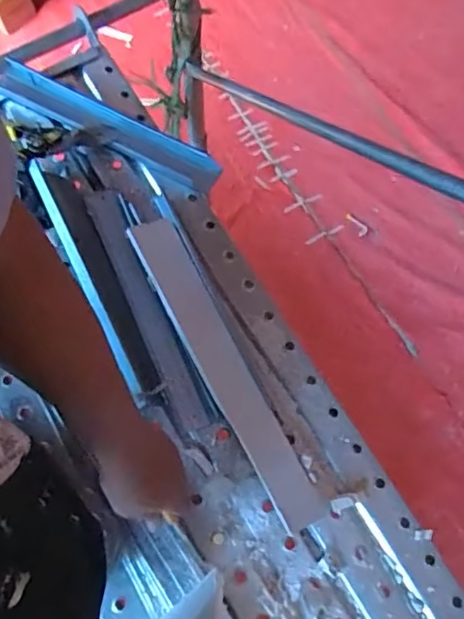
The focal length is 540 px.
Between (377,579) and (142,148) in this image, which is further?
(142,148)

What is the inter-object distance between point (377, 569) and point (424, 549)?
0.205 ft

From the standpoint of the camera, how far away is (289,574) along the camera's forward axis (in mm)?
609

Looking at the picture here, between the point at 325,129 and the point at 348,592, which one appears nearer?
the point at 348,592

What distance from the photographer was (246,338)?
710mm

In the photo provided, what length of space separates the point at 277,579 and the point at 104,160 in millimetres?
616

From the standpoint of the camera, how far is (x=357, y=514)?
62.9 centimetres

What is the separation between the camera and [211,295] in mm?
731

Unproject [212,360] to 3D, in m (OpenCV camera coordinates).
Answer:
(-0.024, 0.066, 0.691)

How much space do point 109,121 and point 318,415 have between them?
20.47 inches

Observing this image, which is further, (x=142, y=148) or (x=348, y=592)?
(x=142, y=148)

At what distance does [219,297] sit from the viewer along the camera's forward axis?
73.1 cm

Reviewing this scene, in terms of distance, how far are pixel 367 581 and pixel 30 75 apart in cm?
83.9

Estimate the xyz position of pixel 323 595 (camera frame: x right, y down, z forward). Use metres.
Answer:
(0.106, 0.331, 0.596)

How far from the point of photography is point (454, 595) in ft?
1.966

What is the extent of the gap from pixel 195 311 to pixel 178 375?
90 mm

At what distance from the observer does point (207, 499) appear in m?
0.641

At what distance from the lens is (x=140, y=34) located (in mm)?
1071

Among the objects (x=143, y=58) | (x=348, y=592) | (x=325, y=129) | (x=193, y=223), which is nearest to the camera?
(x=348, y=592)

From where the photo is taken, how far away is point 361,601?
1.964 feet

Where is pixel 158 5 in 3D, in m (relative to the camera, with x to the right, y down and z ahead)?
(-0.128, -0.529, 0.993)

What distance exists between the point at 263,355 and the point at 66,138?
0.429 m

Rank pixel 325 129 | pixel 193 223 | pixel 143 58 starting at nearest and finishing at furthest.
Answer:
1. pixel 325 129
2. pixel 193 223
3. pixel 143 58
